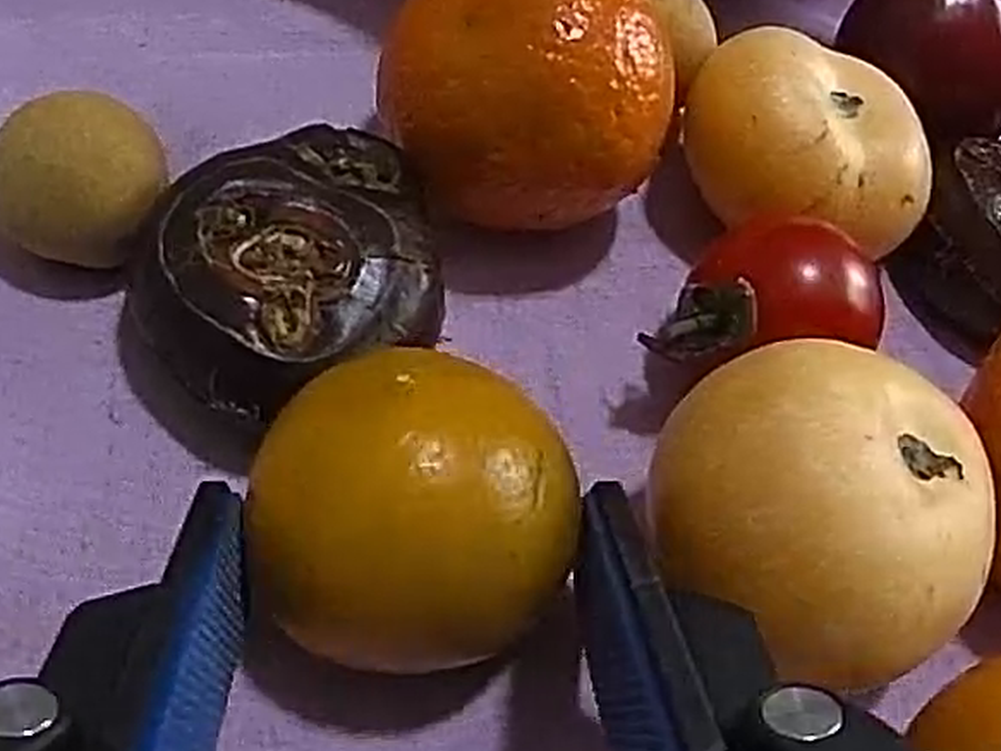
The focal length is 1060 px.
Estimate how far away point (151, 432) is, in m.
0.142
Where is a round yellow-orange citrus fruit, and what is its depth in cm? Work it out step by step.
Pixel: (412, 511)
Edges: (244, 511), (579, 511)
Apparent span = 579 - 244 = 335 px
Real span ≈ 3.6 cm
Distance = focal length * real span / apparent span = 1060 * 3.6 / 335 = 11.4 cm
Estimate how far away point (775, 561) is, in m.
0.104
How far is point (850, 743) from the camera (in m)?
0.071
